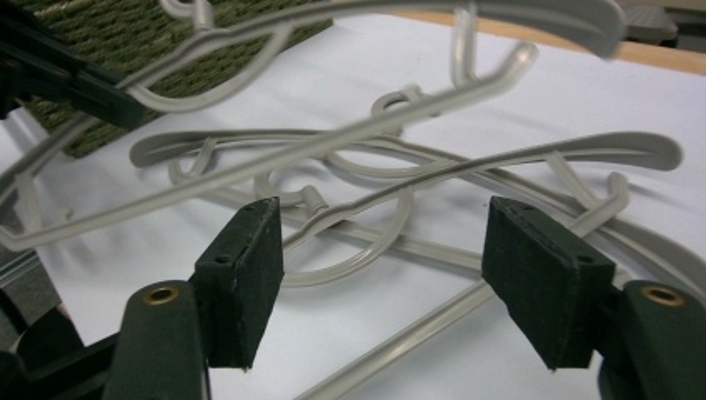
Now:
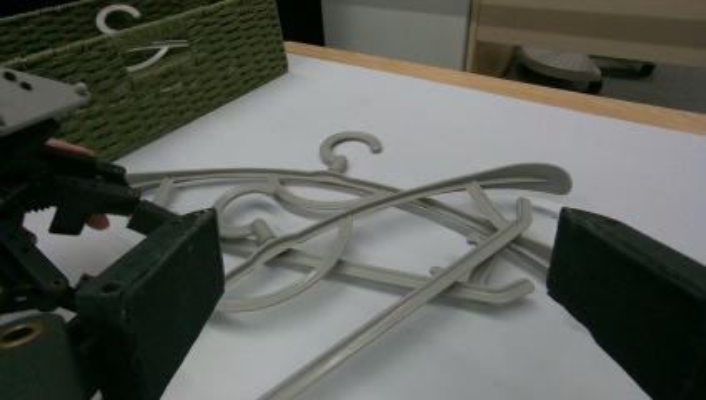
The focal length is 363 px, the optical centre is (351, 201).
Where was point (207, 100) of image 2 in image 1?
[249, 55]
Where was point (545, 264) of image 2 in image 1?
[642, 251]
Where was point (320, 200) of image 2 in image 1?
[374, 167]
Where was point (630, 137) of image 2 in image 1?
out of view
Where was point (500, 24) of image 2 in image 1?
out of view
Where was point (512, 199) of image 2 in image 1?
[600, 173]
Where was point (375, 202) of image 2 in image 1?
[438, 172]
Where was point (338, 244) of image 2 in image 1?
[398, 217]
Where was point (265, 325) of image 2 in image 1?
[319, 303]
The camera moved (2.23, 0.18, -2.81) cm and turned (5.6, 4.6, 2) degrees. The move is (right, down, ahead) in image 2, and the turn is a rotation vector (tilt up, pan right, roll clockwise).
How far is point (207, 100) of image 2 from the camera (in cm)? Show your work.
Same point in image 1: (249, 55)
Lens distortion: small
Without the rotation = (249, 55) rotated by (-5.6, -4.6, -2) degrees = (216, 96)
Disparity in x = 216 - 207 = 9 px, too small to triangulate
Depth ≈ 47.1 cm
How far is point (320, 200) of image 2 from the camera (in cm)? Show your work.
Same point in image 1: (374, 167)
Lens distortion: small
Without the rotation = (374, 167) rotated by (-5.6, -4.6, -2) degrees = (344, 202)
Disparity in x = 344 - 320 = 24 px
Pixels from centre = 344 - 351 = -7 px
Depth = (focal length * move right - pixels from centre * move ahead) / disparity = (363 * 2.23 - (-7) * (-2.81)) / 24 = (809.49 - 19.67) / 24 = 789.82 / 24 = 32.9 cm
